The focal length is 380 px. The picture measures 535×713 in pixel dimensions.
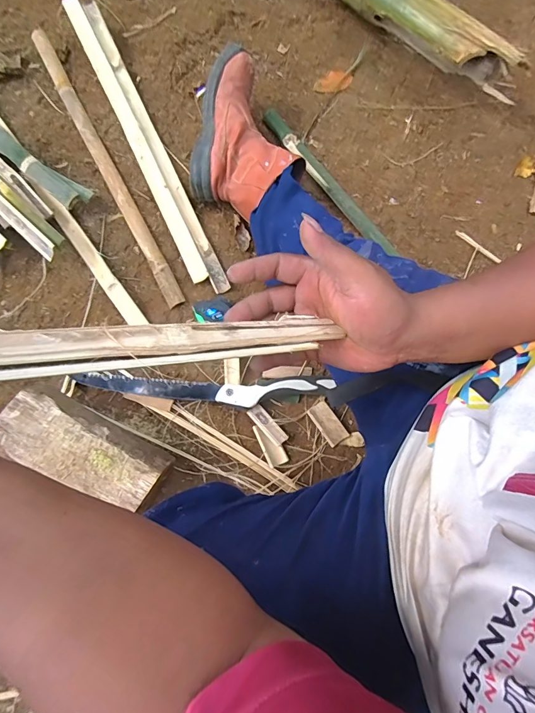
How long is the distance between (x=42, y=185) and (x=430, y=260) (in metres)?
0.821

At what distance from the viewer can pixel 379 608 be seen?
0.978ft

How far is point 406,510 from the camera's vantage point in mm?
280

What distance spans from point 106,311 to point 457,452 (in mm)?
707

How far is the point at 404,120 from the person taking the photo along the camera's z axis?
0.873 metres

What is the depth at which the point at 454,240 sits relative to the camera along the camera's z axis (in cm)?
81.0

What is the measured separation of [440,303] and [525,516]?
163 mm

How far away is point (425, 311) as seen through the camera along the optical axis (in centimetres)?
28.9

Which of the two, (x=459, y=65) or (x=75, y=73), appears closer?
(x=459, y=65)

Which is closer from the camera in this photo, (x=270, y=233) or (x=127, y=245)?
(x=270, y=233)

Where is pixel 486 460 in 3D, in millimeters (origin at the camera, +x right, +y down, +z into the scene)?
(133, 63, 229)

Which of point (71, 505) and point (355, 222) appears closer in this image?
point (71, 505)

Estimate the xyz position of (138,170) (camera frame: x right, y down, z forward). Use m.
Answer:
(-0.283, -0.410, 0.833)

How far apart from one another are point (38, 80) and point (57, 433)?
885 mm

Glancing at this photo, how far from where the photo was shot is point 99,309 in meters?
0.770

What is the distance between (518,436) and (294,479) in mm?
518

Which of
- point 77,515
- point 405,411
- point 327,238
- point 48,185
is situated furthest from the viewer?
point 48,185

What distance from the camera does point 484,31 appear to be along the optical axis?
2.421 feet

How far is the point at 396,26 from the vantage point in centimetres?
85.3

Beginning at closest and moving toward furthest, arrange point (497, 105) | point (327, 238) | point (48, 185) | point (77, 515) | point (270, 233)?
point (77, 515)
point (327, 238)
point (270, 233)
point (48, 185)
point (497, 105)

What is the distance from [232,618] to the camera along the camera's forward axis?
207 mm

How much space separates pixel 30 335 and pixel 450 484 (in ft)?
0.900

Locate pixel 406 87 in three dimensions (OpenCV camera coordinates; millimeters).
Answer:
(333, -647, 908)
